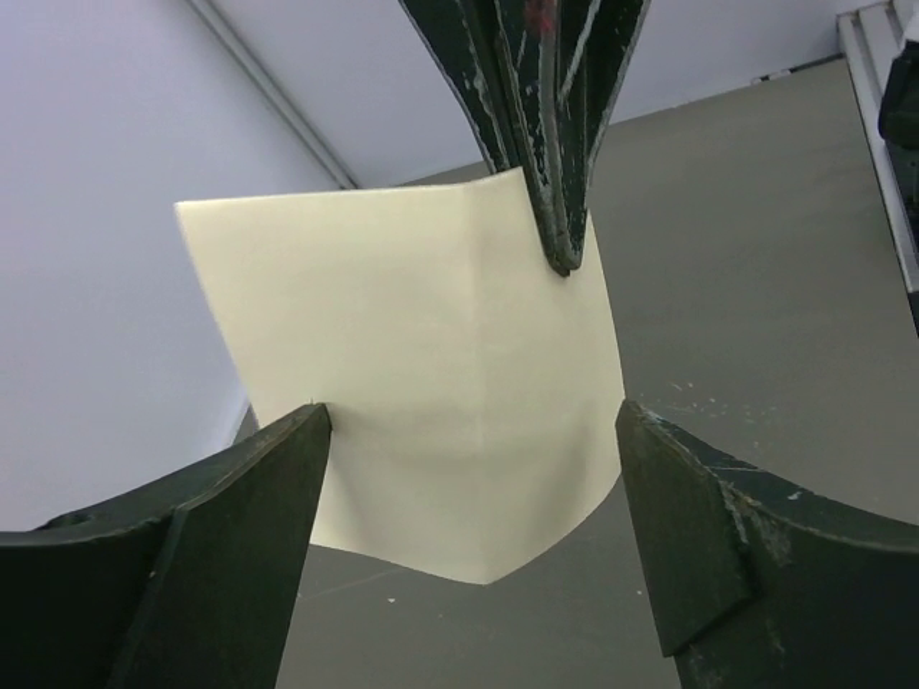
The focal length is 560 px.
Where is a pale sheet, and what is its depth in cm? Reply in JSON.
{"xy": [409, 309], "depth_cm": 12.7}
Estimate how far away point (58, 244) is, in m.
0.590
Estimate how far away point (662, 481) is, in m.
0.117
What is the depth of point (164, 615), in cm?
7.4
